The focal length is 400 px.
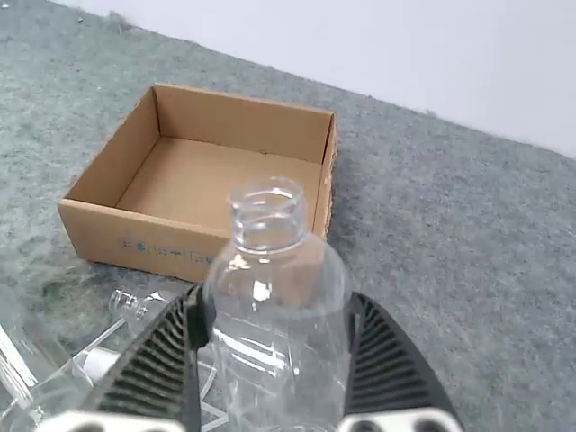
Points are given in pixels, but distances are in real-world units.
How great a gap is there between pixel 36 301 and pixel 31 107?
27.4 cm

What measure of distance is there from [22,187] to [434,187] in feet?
1.31

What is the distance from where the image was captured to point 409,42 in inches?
18.77

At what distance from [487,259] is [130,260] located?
30.8 centimetres

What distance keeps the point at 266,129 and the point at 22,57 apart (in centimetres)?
33.7

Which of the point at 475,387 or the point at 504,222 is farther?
the point at 504,222

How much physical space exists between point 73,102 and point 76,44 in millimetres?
118

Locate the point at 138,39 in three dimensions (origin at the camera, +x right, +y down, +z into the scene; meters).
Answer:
(-0.219, -0.246, 0.565)

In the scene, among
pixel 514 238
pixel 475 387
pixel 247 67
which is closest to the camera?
pixel 475 387

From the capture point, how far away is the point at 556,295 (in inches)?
13.83

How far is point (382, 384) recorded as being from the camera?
0.09 m

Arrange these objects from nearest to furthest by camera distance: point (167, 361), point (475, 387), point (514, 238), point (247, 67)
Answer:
point (167, 361), point (475, 387), point (514, 238), point (247, 67)

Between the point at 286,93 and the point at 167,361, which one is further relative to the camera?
the point at 286,93

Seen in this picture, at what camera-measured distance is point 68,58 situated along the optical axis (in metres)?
0.52

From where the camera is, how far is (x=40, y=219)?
345mm

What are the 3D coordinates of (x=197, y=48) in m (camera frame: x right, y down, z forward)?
(-0.138, -0.235, 0.568)

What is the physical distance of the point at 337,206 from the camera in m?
0.40

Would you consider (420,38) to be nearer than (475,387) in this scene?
No

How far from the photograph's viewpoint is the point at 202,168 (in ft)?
1.38

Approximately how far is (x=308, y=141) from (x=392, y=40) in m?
0.17

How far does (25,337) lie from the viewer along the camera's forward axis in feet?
0.86

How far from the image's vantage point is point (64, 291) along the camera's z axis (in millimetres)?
296

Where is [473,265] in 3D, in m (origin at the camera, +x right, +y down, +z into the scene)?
(0.158, 0.044, 0.364)
